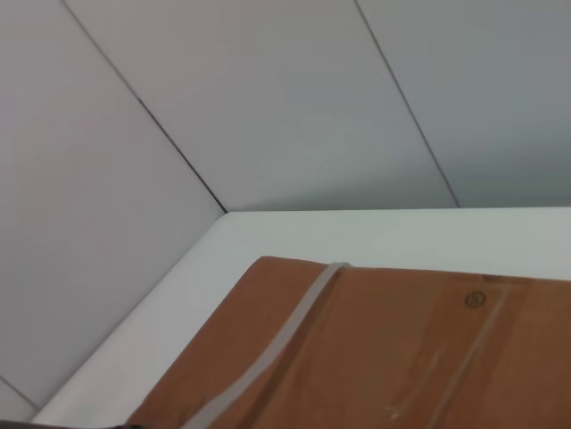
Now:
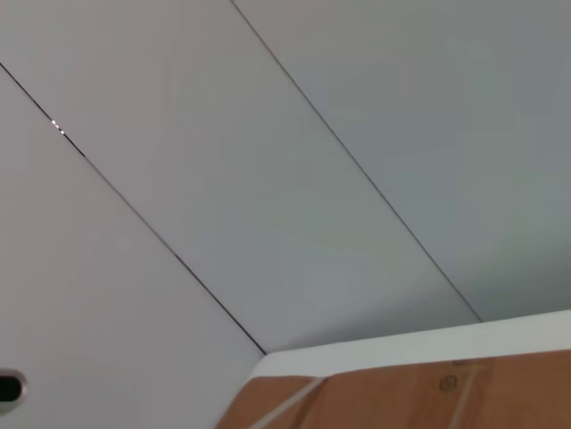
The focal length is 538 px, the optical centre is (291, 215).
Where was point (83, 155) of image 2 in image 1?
out of view
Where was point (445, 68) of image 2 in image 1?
out of view
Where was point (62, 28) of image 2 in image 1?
out of view
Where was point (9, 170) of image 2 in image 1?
out of view
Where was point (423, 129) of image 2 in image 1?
out of view
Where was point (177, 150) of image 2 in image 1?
out of view
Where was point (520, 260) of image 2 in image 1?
[518, 147]
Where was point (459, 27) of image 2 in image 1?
out of view
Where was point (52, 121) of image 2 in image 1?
out of view
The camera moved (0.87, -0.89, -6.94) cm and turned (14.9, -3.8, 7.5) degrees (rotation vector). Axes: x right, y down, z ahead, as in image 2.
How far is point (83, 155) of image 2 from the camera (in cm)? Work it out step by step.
Match in image 1: out of view, so can't triangulate
Estimated depth ≈ 62.3 cm
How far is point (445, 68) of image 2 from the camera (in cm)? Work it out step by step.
Match in image 1: out of view, so can't triangulate
Estimated depth ≈ 54.7 cm
